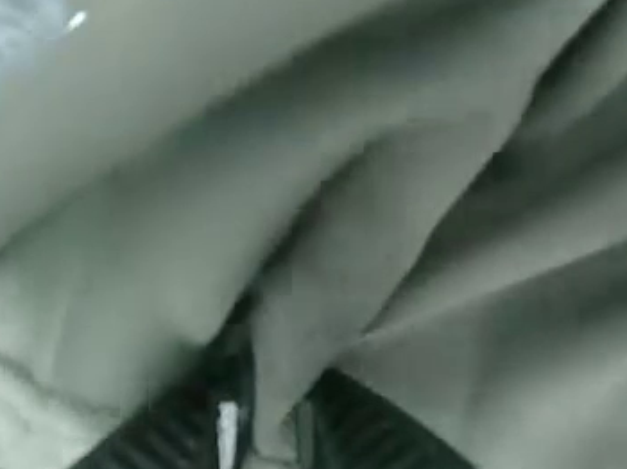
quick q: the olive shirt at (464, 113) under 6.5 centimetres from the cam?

No

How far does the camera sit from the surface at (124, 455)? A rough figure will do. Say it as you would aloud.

Ten centimetres

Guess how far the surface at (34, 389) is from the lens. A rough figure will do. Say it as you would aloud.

Thirteen centimetres

